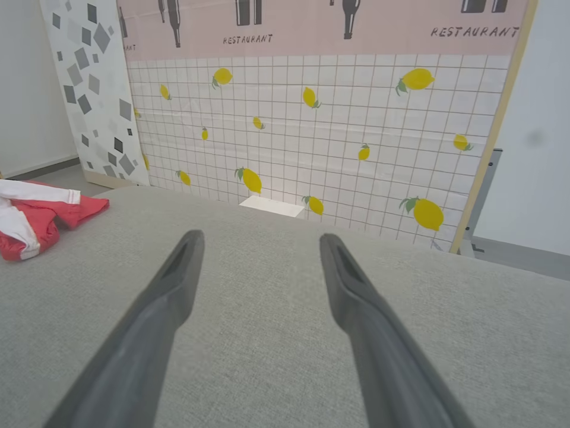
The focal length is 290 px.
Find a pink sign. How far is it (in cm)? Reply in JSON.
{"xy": [174, 28], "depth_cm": 100.1}
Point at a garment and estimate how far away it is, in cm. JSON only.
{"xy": [21, 205], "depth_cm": 43.1}
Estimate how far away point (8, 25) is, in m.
1.597
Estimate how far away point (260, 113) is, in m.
0.971
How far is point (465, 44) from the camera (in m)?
0.649
